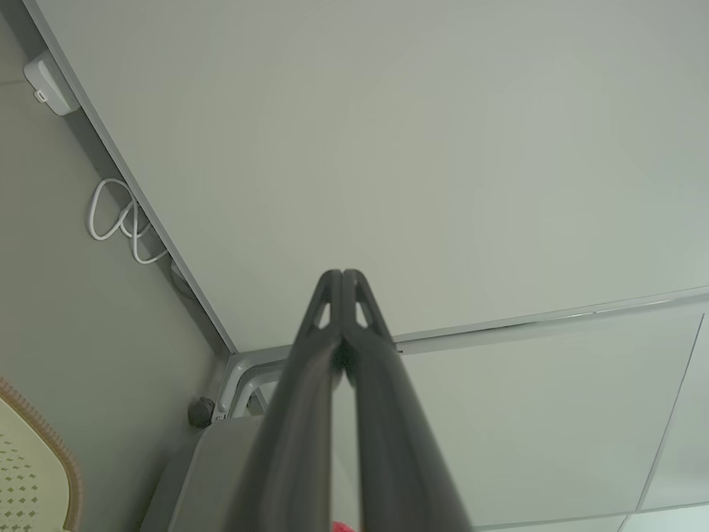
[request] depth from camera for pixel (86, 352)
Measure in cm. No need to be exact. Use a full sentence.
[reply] The z-distance from the camera to pixel (86, 352) is 60 centimetres.
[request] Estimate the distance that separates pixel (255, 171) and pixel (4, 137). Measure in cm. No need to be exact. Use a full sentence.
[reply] Going straight from pixel (255, 171) to pixel (4, 137) covers 38 centimetres.
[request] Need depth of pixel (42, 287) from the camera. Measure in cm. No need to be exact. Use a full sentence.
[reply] In this image, the depth of pixel (42, 287) is roughly 54 centimetres.
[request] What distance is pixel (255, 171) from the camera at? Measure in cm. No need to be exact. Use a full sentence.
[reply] Pixel (255, 171) is at a depth of 66 centimetres.
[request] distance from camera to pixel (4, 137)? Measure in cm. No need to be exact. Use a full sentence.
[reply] Pixel (4, 137) lies at roughly 51 centimetres from the camera.
